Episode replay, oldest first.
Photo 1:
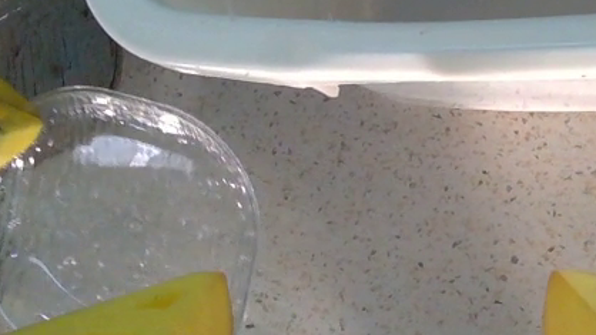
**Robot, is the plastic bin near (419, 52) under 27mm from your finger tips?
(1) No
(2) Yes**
(1) No

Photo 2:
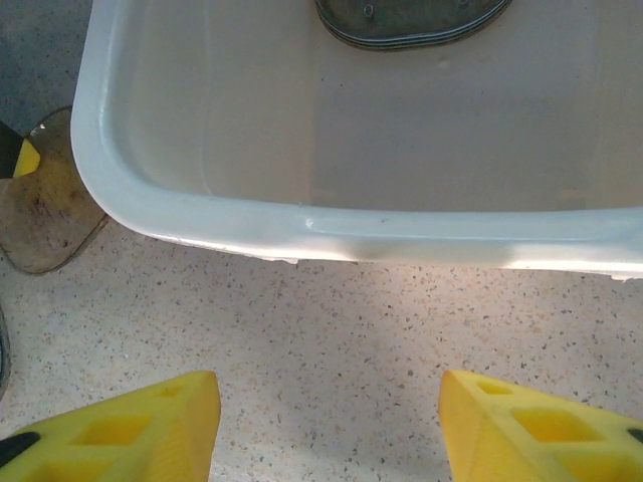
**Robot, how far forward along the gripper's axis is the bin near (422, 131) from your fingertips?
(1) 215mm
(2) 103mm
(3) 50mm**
(1) 215mm

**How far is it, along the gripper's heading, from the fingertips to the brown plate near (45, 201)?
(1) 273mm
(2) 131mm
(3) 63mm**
(1) 273mm

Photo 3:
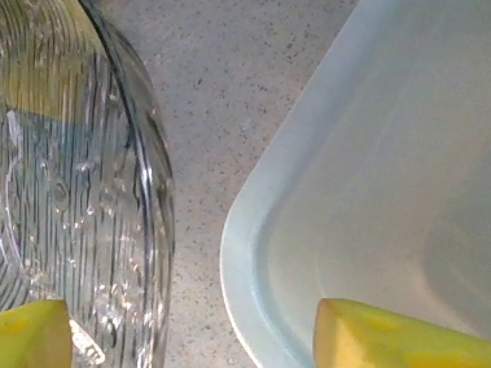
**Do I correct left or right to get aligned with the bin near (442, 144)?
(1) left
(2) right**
(2) right

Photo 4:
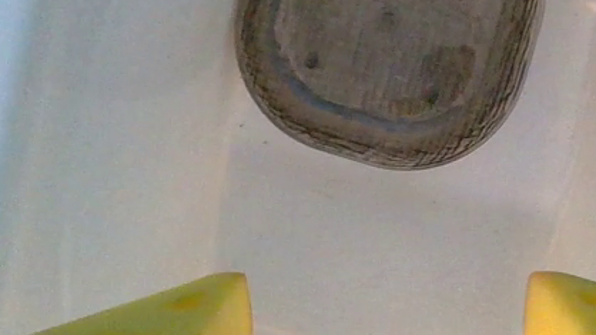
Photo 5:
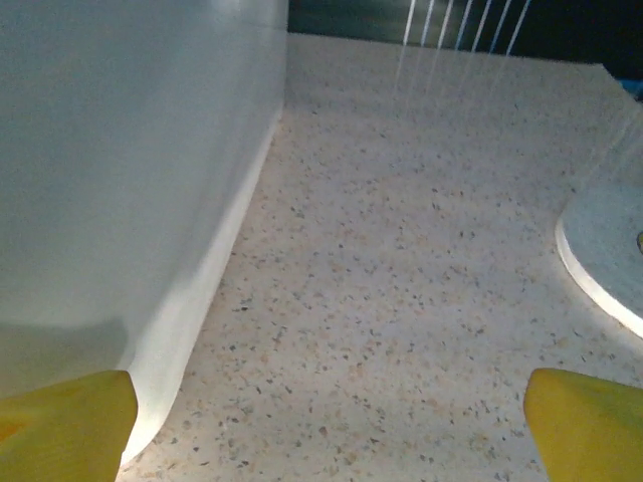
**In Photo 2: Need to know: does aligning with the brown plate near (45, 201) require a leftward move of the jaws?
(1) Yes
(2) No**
(1) Yes

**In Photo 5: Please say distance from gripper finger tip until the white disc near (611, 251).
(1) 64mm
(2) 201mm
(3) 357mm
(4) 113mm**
(2) 201mm

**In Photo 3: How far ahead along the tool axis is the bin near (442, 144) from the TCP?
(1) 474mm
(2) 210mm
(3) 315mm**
(2) 210mm

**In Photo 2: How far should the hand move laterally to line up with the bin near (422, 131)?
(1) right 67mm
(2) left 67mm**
(1) right 67mm

